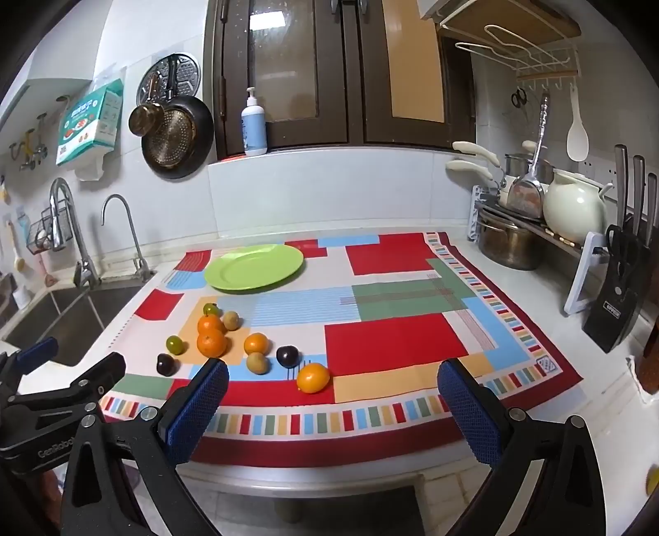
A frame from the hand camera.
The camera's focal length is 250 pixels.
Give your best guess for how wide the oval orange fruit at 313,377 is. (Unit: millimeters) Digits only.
38
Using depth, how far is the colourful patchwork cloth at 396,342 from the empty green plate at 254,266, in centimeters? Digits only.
36.0
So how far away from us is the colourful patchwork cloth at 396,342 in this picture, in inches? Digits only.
12.9
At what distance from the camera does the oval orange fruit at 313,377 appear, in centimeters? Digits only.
25.3
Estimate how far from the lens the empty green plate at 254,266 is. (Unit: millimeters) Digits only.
547
